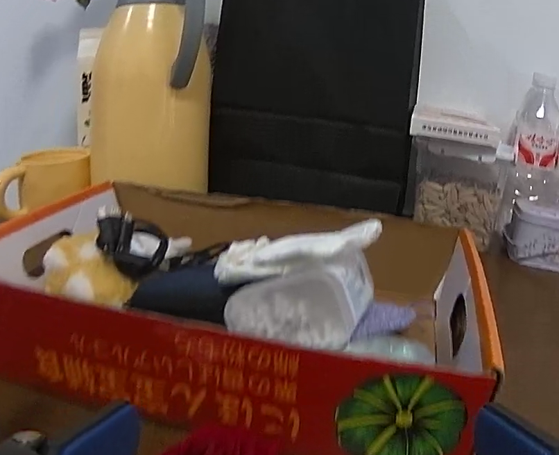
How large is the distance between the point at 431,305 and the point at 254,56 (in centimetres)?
38.4

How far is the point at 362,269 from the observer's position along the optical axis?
10.93 inches

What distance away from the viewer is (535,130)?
59.3cm

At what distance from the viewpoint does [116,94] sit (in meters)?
0.524

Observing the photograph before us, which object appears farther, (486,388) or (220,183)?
(220,183)

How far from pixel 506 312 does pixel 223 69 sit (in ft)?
1.464

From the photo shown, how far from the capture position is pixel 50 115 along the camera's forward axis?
0.879 m

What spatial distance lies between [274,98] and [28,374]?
45.5 centimetres

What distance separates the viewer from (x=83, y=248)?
1.129 ft

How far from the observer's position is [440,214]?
0.575 metres

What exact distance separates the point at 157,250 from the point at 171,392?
0.115m

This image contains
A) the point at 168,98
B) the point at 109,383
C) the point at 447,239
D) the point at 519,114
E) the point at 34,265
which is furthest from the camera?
the point at 519,114

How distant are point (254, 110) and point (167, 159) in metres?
0.149

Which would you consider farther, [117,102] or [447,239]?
[117,102]

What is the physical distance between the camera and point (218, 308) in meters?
0.279

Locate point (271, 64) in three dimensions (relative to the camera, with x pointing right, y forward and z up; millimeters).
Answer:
(-11, 620, 203)

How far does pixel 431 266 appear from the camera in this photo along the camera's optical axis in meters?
0.420

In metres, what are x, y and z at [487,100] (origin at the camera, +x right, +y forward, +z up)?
(0.276, 0.642, 0.177)

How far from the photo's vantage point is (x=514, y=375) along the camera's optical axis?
326 millimetres

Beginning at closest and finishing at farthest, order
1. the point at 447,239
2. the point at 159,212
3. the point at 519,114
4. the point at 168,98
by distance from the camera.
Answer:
the point at 447,239, the point at 159,212, the point at 168,98, the point at 519,114

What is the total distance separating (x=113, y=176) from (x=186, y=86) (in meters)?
0.126

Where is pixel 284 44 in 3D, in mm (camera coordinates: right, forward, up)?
(4, 609, 226)

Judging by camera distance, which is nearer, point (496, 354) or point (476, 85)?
point (496, 354)
